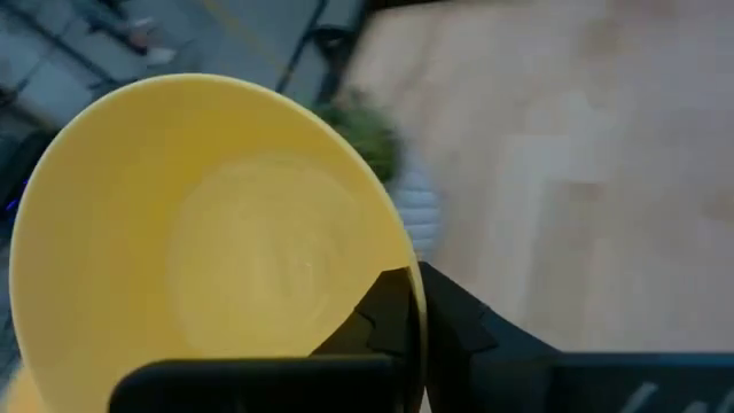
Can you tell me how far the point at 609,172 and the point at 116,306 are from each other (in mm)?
391

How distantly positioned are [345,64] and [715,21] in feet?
1.419

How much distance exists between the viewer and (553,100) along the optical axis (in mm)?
404

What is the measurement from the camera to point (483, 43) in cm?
47.9

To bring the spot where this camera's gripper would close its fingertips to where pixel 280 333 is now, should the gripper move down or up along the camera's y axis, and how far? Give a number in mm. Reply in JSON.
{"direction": "down", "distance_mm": 28}

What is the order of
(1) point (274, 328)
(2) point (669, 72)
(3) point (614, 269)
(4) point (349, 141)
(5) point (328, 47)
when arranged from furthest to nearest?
(5) point (328, 47) > (2) point (669, 72) > (3) point (614, 269) > (4) point (349, 141) > (1) point (274, 328)

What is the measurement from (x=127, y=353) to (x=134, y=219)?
0.167ft

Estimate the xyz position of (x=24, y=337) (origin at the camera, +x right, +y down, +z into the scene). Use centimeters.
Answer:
(-11.5, 4.2, 12.2)

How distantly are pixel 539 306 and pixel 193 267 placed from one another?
0.941 ft

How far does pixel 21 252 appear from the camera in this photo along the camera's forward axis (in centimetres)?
12.2

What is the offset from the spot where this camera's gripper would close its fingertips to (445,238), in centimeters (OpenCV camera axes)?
(6.8, 0.9, 27.6)

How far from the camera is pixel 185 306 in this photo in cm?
15.0

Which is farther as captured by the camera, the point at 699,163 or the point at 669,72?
the point at 669,72

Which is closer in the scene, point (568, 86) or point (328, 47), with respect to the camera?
point (568, 86)

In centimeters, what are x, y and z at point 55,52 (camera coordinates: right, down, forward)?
(-218.9, -110.2, 255.8)

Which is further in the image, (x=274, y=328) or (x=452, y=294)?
(x=274, y=328)

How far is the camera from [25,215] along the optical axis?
0.397 ft

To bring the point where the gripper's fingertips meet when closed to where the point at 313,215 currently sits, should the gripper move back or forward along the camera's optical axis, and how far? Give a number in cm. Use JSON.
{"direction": "forward", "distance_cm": 2.3}

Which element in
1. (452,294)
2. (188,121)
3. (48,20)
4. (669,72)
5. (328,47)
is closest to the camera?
(452,294)

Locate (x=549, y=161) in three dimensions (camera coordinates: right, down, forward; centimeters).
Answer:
(18.3, -5.0, 37.6)

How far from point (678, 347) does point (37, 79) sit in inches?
139.42

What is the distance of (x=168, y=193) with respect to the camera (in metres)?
0.142

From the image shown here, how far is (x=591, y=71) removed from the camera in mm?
401

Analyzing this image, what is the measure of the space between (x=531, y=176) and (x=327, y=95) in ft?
1.043

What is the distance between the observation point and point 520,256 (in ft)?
1.142

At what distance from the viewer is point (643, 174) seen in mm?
335

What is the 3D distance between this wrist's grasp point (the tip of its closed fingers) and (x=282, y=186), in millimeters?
56
